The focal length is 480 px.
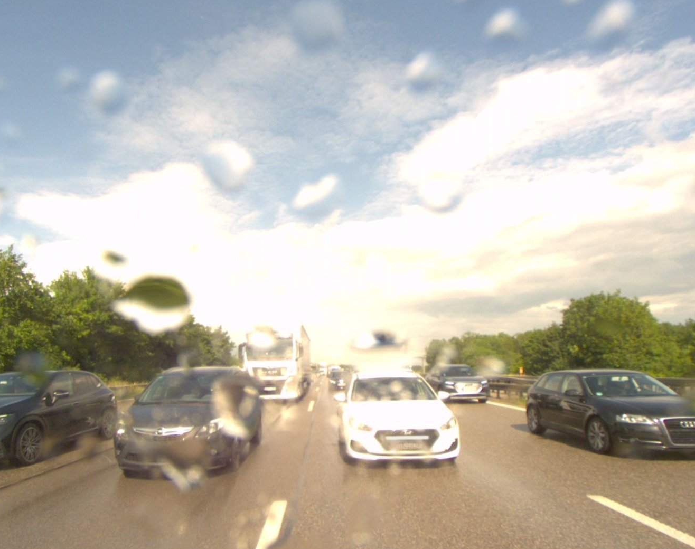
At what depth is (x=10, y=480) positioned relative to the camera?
6.54m

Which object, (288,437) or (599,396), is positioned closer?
(599,396)

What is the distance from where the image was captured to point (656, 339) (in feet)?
206

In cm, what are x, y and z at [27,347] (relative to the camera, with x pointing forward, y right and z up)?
(2449, -1788, -384)

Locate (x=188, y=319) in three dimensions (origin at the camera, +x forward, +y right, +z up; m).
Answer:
(54.54, -18.87, -5.21)

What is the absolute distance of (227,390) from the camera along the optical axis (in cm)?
848

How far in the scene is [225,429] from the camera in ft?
22.0

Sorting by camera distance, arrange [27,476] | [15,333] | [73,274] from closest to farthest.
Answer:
[27,476], [15,333], [73,274]

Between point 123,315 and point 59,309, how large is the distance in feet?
20.2

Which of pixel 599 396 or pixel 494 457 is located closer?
pixel 494 457

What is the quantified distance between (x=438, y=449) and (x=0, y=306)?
1320 inches

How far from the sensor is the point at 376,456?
697cm

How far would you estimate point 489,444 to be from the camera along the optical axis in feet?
32.6

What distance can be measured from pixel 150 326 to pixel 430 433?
141ft

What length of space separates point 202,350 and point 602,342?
53.3 meters

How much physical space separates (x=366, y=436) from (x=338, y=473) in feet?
2.57

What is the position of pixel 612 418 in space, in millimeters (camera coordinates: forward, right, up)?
(8044, 4205, -2364)

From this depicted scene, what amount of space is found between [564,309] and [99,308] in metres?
62.7

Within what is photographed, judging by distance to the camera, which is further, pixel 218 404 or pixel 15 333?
pixel 15 333

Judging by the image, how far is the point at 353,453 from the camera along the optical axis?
715 cm

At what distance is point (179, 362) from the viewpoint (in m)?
53.9

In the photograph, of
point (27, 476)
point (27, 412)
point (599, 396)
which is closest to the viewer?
point (27, 476)

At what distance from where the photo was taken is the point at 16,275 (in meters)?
25.9
